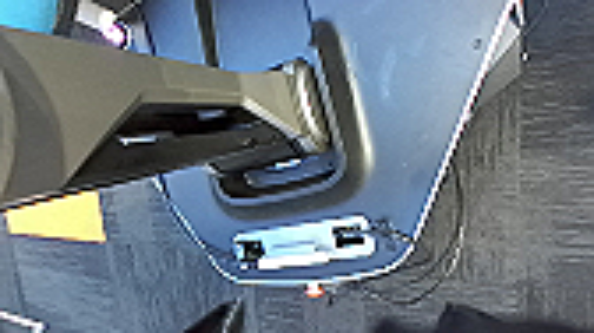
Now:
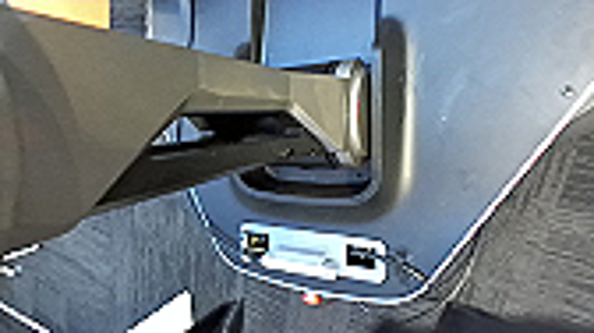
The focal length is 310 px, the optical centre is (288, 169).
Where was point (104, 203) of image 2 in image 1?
[82, 175]
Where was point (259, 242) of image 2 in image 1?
[255, 249]
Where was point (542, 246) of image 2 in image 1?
[519, 197]
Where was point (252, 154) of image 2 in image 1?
[216, 142]
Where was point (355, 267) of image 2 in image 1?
[345, 247]
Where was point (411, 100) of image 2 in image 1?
[355, 84]
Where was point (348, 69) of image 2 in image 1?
[291, 66]
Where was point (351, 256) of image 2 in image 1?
[340, 238]
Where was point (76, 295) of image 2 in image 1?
out of view
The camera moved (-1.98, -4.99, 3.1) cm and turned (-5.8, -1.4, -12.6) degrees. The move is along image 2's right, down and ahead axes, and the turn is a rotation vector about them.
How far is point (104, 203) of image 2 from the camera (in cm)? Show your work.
Same point in image 1: (82, 175)
Lens distortion: small
With the camera's turn undone = (82, 175) rotated by (5.8, 1.4, 12.6) degrees = (98, 100)
Parallax in y = 100 − 203 = -103 px
Pixels from centre = 100 − 169 = -69 px
Depth = (focal length × move down − pixels from centre × move ahead) ÷ parallax = (310 × (-4.99) − (-69) × 3.1) ÷ (-103) = (-1546.9 − (-213.9)) ÷ (-103) = -1333 ÷ (-103) = 12.9 cm
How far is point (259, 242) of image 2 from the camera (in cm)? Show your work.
Same point in image 1: (255, 249)
Lens distortion: small
With the camera's turn undone = (255, 249) rotated by (5.8, 1.4, 12.6) degrees = (250, 208)
Parallax in y = 208 − 242 = -34 px
Pixels from centre = 208 − 169 = 39 px
Depth = (focal length × move down − pixels from centre × move ahead) ÷ parallax = (310 × (-4.99) − 39 × 3.1) ÷ (-34) = (-1546.9 − 120.9) ÷ (-34) = -1667.8 ÷ (-34) = 49.1 cm
